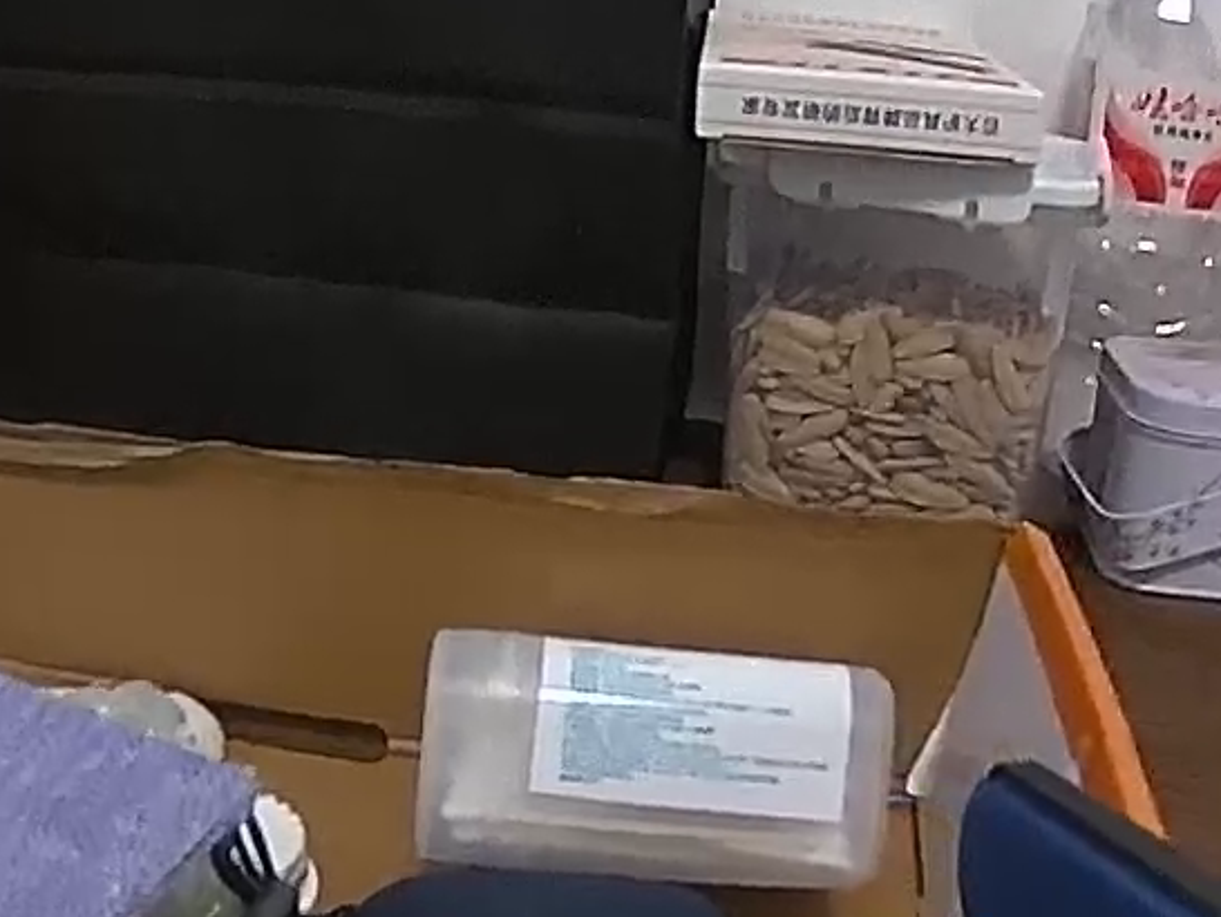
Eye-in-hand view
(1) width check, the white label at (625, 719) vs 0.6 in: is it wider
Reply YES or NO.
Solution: YES
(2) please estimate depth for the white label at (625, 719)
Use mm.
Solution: 285
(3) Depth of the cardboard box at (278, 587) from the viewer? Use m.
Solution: 0.371
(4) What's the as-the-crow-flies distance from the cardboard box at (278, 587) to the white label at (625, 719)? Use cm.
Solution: 11.0
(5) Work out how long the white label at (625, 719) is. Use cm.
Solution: 5.6
